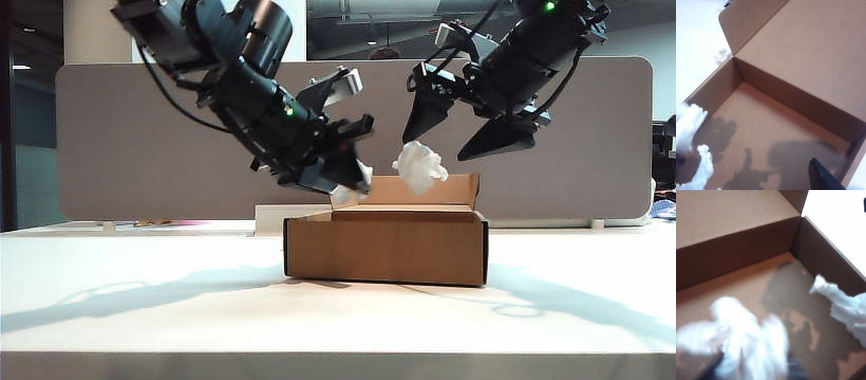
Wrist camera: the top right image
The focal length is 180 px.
lateral offset of the small white crumpled scrap at pixel (723,55) from the gripper fingers? Report lengths in cm. A rough figure will do. 7cm to the left
If the end effector travels 14cm straight along where it's pointed, does it stop short of the small white crumpled scrap at pixel (723,55)? Answer yes or no. yes
